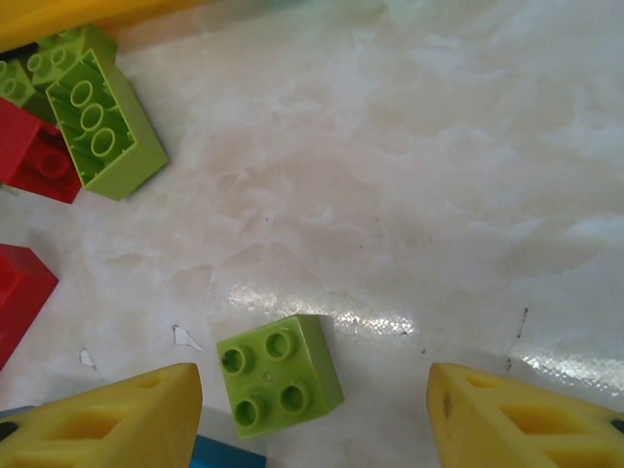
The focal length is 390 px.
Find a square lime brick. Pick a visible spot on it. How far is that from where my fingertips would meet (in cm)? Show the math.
Where the fingertips would meet: pixel (314, 383), depth ≈ 9.3 cm
Square lime brick: pixel (283, 384), depth ≈ 11.8 cm
Forward = object depth - fingertip depth = 11.8 - 9.3 = 2.5 cm
Right of the fingertips ≈ -1.0 cm
Down from the fingertips ≈ 1.0 cm
Distance = √(forward² + right² + down²) = √(2.5² + (-1.0)² + 1.0²) = 2.9 cm
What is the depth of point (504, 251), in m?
0.123
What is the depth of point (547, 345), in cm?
11.4
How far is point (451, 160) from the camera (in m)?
0.135
